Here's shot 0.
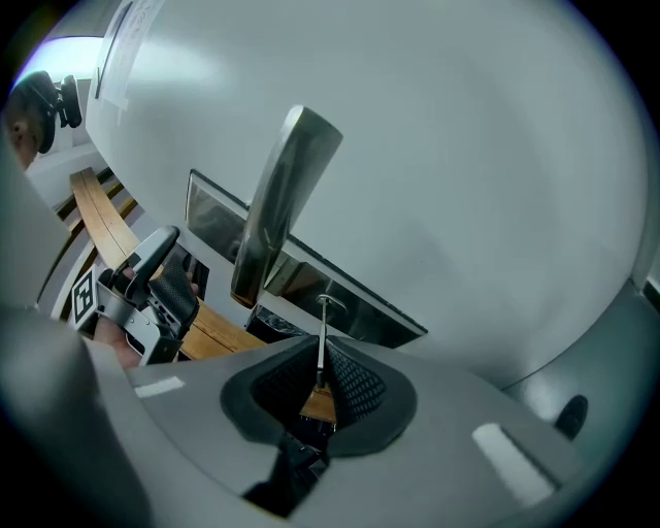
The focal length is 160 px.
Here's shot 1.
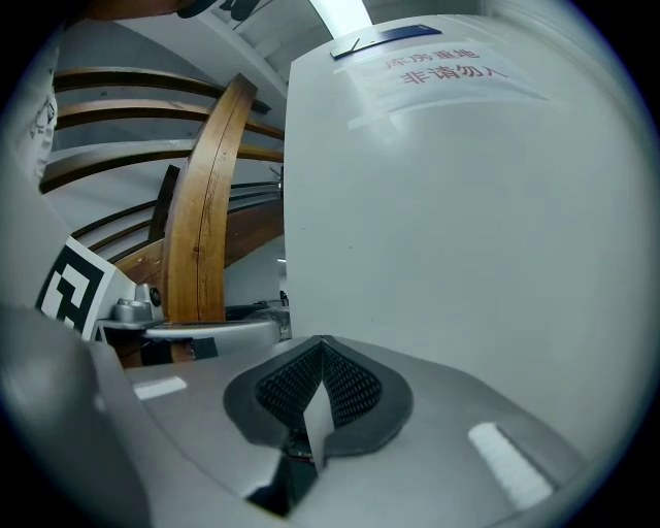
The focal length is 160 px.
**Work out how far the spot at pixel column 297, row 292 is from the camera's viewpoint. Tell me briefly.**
About 6.5 in.

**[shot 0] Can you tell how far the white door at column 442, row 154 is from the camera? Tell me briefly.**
Maybe 3.1 in.

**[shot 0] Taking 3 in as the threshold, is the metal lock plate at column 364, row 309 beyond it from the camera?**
Yes

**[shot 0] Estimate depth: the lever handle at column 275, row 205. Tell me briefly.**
The lever handle at column 275, row 205 sits about 2.3 in away.

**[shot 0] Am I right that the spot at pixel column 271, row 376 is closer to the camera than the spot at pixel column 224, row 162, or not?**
Yes

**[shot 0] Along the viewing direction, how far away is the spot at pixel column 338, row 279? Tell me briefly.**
The spot at pixel column 338, row 279 sits about 5.7 in away.

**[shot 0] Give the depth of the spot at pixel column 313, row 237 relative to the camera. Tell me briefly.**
5.2 in or so.

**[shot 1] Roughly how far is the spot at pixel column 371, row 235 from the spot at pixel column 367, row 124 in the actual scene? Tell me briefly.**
I'd say 5.5 in.

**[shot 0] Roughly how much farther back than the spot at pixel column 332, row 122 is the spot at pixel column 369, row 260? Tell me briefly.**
About 1.9 in.

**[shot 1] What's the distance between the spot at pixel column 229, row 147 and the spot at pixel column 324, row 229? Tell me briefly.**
Roughly 22.9 in.

